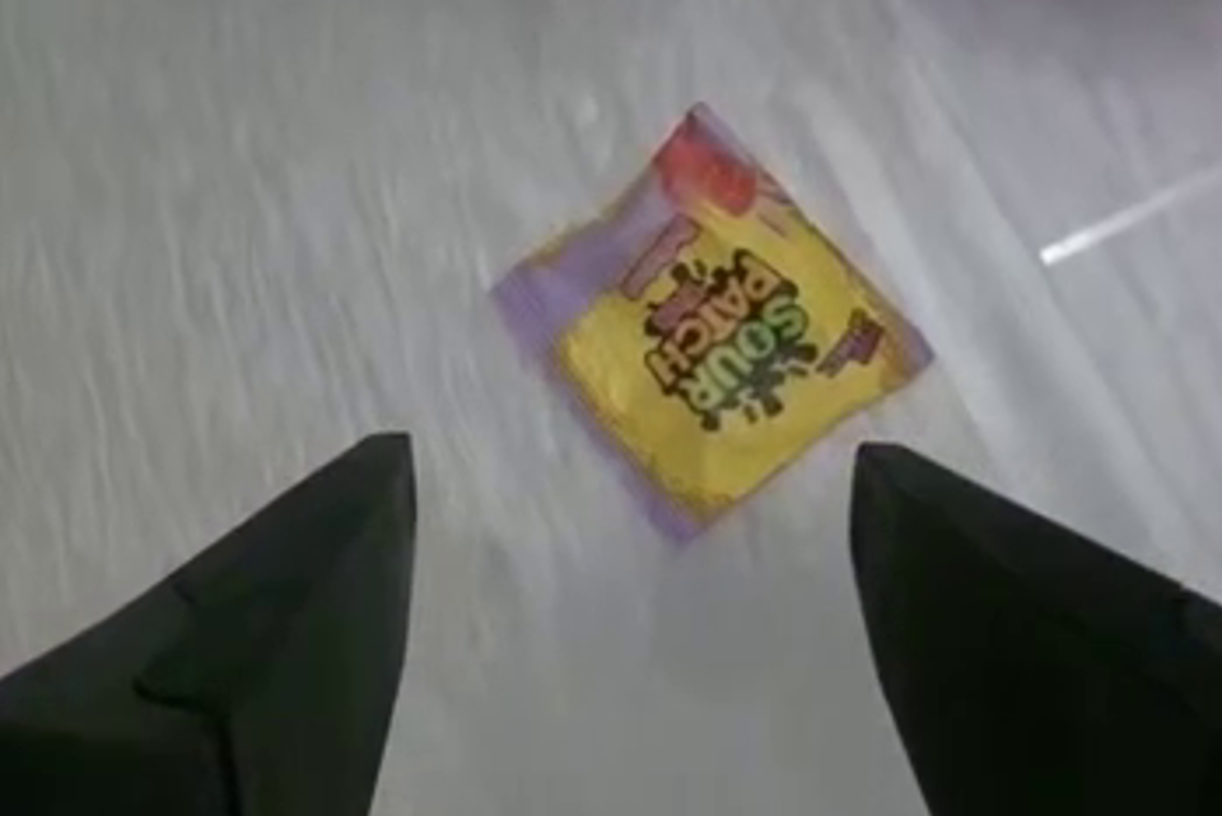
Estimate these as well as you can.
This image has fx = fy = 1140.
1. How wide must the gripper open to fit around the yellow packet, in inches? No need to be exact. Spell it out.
three inches
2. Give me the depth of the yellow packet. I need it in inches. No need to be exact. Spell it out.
eleven inches
